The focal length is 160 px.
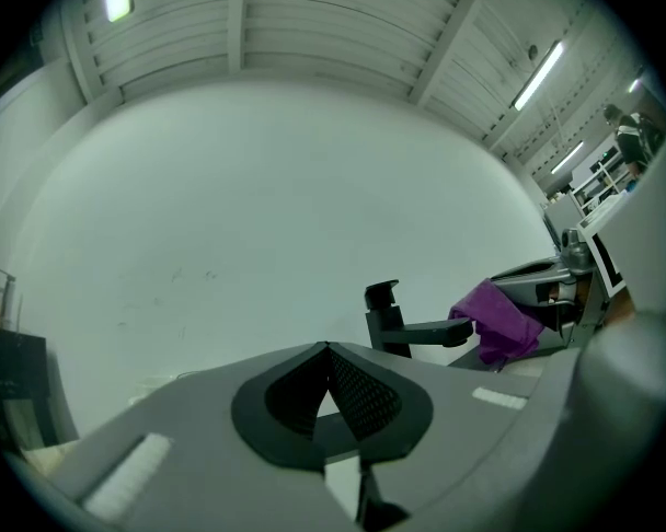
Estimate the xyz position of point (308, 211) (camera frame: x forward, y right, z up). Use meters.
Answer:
(0.344, -0.053, 0.118)

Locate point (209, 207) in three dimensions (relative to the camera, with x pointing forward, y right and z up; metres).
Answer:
(0.289, -0.261, 0.125)

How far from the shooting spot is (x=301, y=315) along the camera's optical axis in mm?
264

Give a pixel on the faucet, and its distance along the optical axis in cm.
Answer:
[400,323], 21.8 cm

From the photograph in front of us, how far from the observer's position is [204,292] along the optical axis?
0.763 ft

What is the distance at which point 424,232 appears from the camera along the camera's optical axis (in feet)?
1.364

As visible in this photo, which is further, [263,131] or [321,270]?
[263,131]

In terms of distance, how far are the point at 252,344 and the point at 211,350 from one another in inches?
2.64

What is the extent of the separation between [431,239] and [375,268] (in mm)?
214

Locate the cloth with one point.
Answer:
(497, 321)

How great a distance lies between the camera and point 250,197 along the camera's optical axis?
0.322m

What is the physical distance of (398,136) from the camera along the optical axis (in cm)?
62.9

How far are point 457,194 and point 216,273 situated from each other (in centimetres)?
84.6

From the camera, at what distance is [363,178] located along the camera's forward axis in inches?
17.07

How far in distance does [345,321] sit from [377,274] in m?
0.117

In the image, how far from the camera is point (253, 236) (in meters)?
0.292

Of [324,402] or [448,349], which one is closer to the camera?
[324,402]

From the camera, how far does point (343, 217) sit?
0.362 meters
